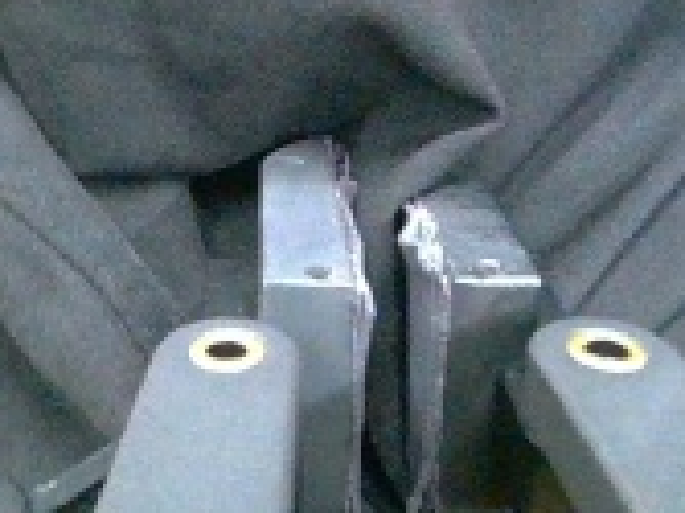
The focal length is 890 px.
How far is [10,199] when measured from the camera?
106 millimetres

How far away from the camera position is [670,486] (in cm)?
6.0

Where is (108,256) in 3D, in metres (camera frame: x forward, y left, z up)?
(0.106, 0.028, 0.000)

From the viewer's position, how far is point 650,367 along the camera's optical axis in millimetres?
72

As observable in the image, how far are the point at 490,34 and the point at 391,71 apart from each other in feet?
0.073

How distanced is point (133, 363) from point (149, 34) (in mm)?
39

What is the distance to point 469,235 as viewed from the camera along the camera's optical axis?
8.9 cm

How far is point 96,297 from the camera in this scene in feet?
0.344

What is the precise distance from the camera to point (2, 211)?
0.351ft

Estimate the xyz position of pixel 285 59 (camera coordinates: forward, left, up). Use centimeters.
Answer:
(10.4, 0.7, 2.3)

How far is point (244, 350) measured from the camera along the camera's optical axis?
0.240ft

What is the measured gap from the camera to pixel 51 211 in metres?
0.106

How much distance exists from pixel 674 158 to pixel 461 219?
0.225 ft

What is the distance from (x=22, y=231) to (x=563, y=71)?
0.244 feet

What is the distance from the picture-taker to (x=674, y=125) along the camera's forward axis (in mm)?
146

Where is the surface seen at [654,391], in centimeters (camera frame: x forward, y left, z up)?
(6.9, -2.3, -1.0)

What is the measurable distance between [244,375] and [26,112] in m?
0.059
